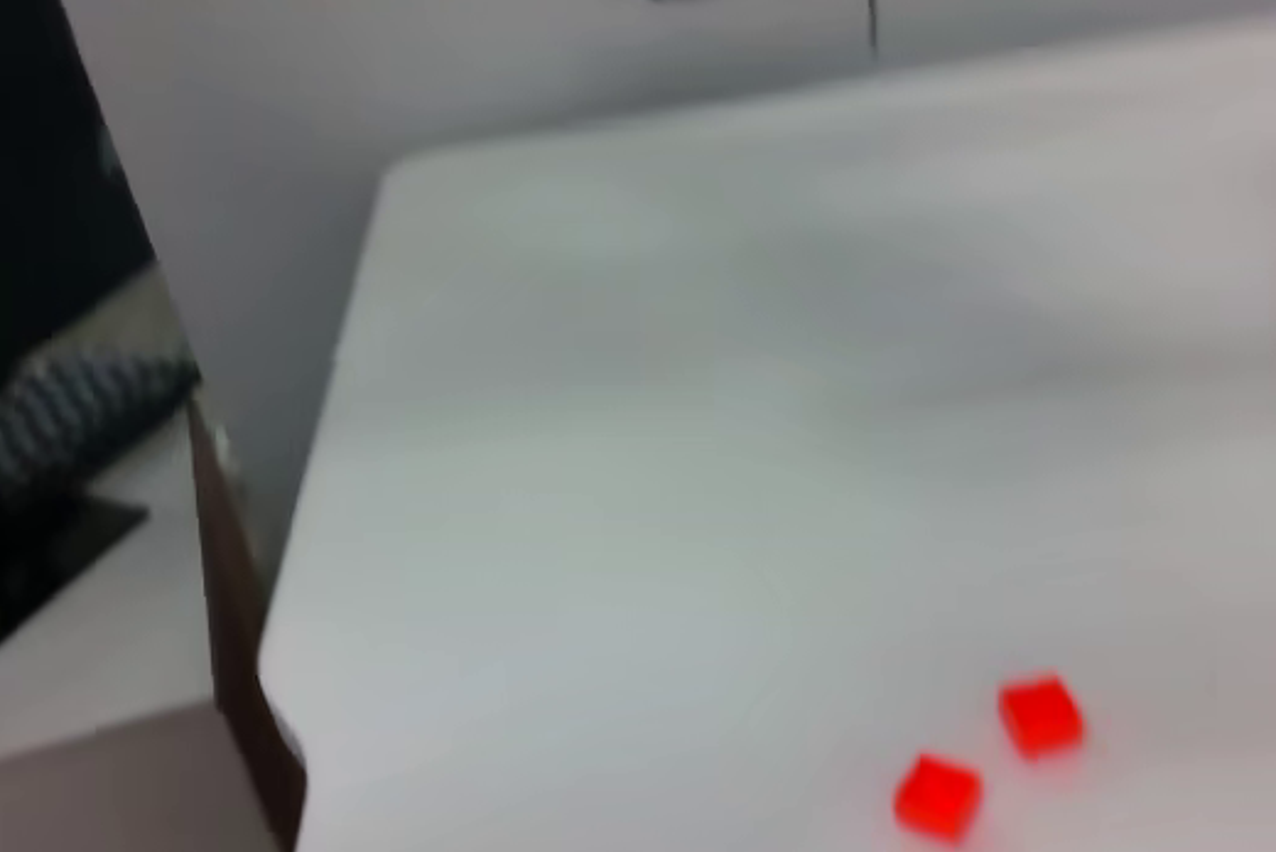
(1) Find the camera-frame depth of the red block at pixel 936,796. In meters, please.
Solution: approximately 0.359 meters
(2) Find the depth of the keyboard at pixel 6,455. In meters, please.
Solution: approximately 0.954 meters
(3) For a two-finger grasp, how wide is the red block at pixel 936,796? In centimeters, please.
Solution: approximately 1.8 centimeters
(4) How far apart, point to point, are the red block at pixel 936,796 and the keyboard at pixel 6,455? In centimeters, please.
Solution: approximately 75.3 centimeters
